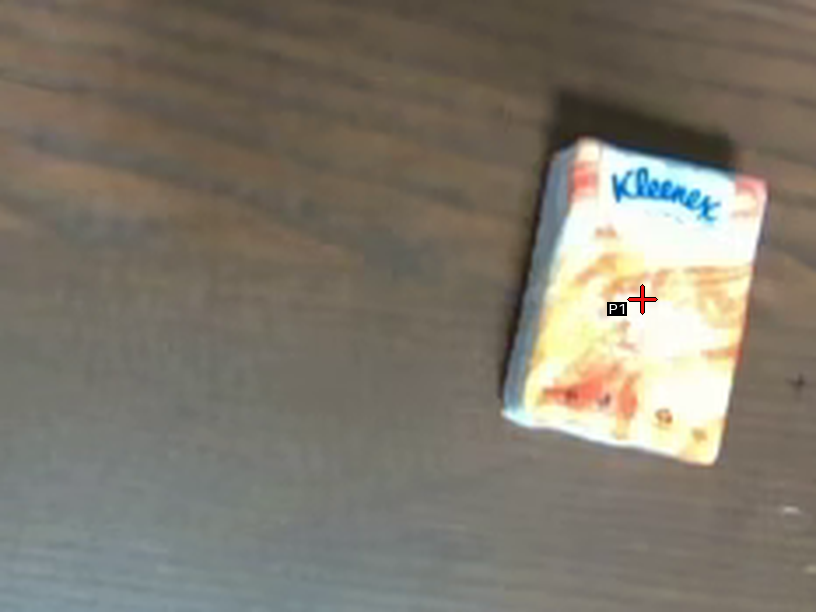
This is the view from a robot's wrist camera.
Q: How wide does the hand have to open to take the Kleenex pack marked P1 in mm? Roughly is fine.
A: Approx. 56 millimetres
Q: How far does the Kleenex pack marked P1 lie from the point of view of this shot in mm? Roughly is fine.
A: Approx. 285 millimetres
